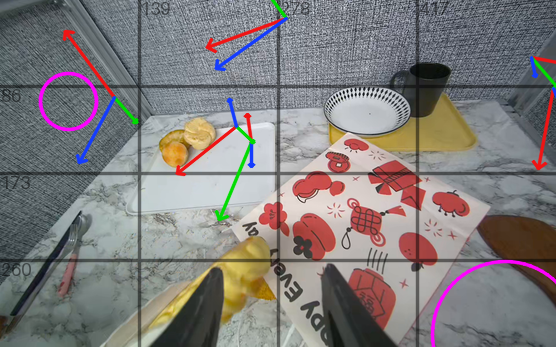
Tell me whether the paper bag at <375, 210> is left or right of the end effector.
right
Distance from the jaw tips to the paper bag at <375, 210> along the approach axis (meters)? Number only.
0.151
